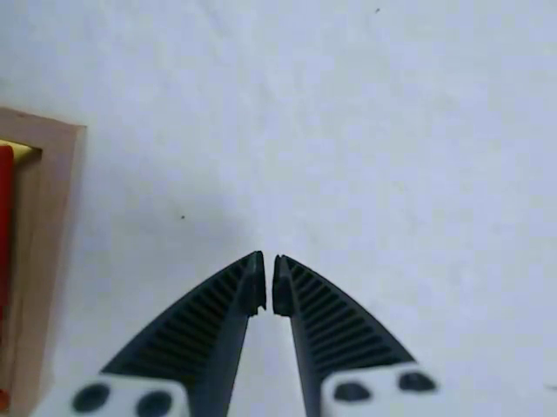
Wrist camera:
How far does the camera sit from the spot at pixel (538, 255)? 0.15 m.
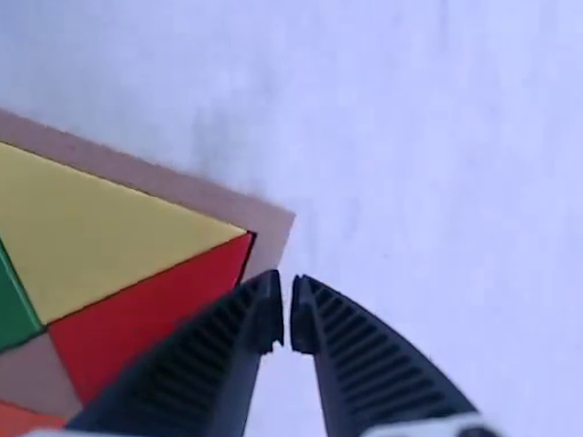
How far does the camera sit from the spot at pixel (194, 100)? 0.17 m.
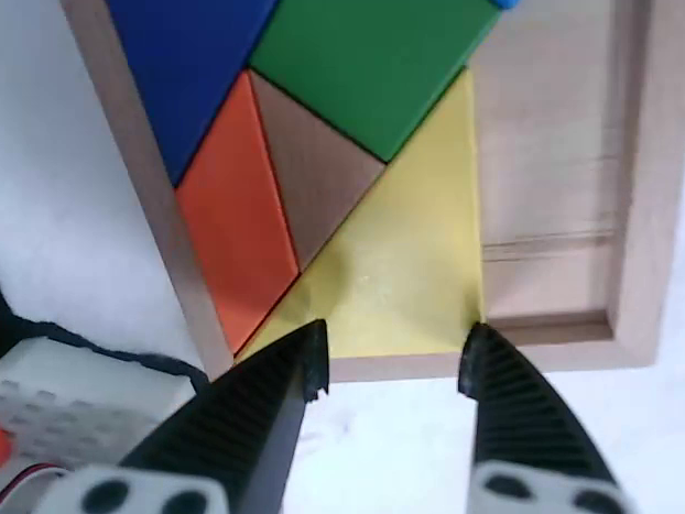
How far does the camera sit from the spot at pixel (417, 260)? 0.12 m.
